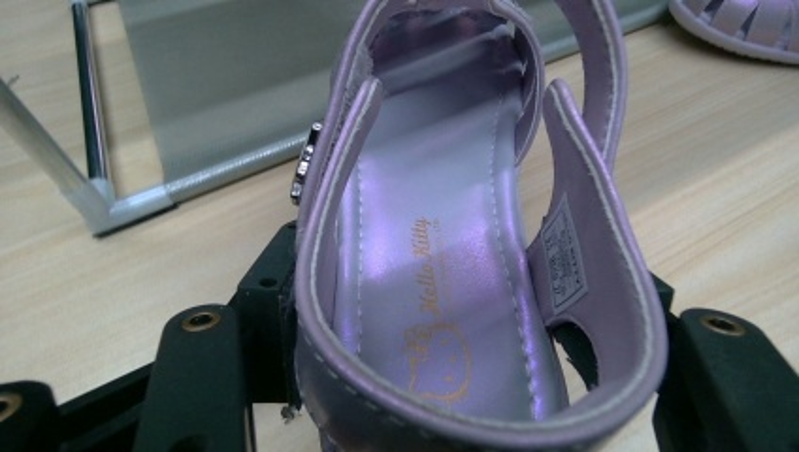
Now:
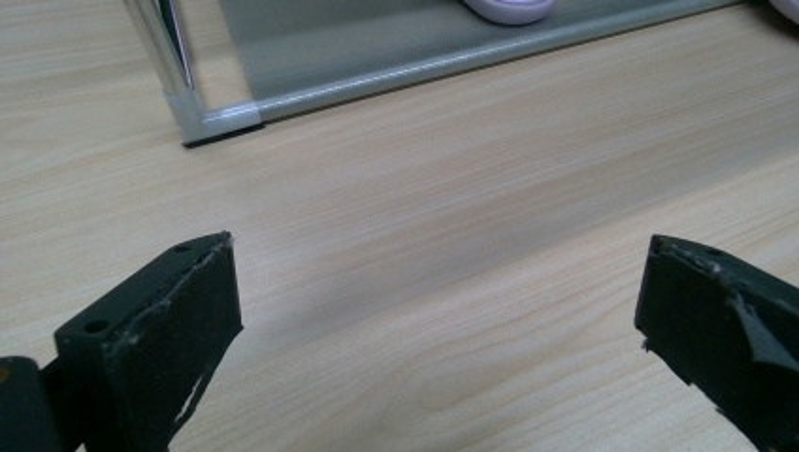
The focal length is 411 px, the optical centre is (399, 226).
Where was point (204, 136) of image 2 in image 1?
[114, 225]
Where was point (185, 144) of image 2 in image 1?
[96, 234]
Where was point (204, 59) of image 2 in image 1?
[124, 142]
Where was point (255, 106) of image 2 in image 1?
[163, 190]
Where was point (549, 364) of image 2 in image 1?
hidden
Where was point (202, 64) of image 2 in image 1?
[122, 148]
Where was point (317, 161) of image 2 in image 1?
[227, 237]
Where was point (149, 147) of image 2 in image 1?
[61, 242]
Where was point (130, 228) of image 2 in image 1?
[33, 331]
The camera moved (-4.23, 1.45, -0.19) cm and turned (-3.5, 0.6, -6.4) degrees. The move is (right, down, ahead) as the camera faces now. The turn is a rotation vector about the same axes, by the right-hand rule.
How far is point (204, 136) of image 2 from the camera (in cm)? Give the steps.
Same point in image 1: (114, 225)
Lens distortion: small
Without the rotation = (114, 225) rotated by (3.5, -0.6, 6.4) degrees = (110, 167)
Parallax in x = 110 - 204 = -94 px
Pixels from centre = 110 - 399 = -289 px
Depth = (focal length * move right - pixels from centre * move ahead) / parallax = (411 * (-4.23) - (-289) * (-0.19)) / (-94) = (-1738.53 - 54.91) / (-94) = -1793.44 / (-94) = 19.1 cm
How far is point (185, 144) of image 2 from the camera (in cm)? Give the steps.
Same point in image 1: (96, 234)
Lens distortion: small
Without the rotation = (96, 234) rotated by (3.5, -0.6, 6.4) degrees = (91, 174)
Parallax in x = 91 - 185 = -94 px
Pixels from centre = 91 - 399 = -308 px
Depth = (focal length * move right - pixels from centre * move ahead) / parallax = (411 * (-4.23) - (-308) * (-0.19)) / (-94) = (-1738.53 - 58.52) / (-94) = -1797.05 / (-94) = 19.1 cm
